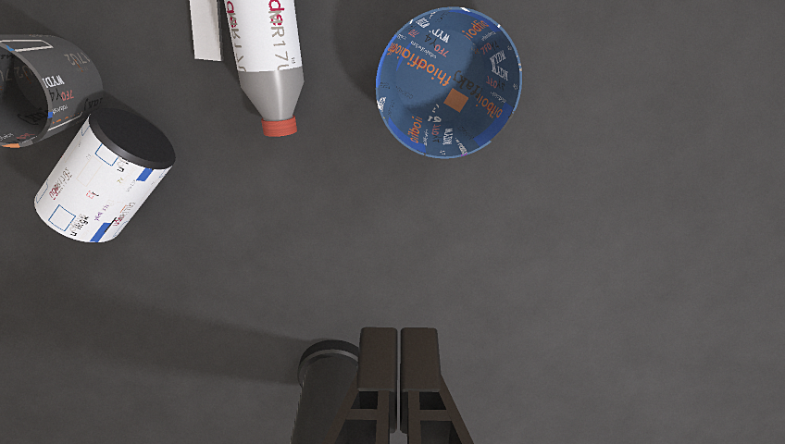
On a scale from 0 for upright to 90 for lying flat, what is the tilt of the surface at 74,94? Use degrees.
3
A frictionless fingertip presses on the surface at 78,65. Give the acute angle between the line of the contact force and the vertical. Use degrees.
87
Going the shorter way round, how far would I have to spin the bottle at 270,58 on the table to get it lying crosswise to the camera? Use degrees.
87
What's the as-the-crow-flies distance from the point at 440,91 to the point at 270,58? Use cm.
15.5
